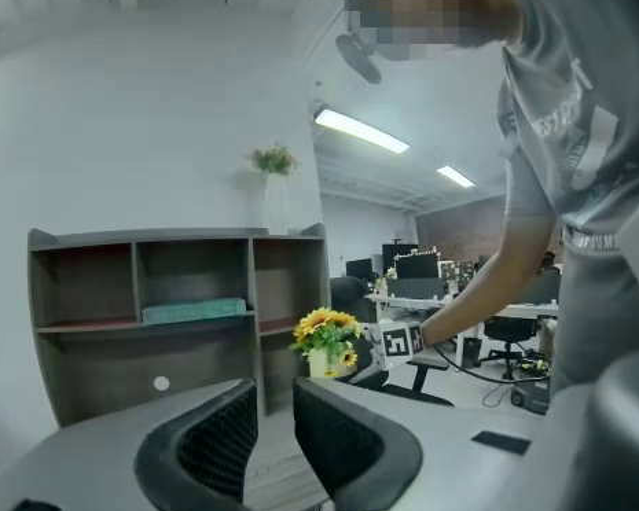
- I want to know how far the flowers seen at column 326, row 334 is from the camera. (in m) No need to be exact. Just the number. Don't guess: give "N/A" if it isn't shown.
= 0.45
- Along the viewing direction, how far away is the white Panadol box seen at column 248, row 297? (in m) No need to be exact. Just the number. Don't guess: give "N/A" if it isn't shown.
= N/A
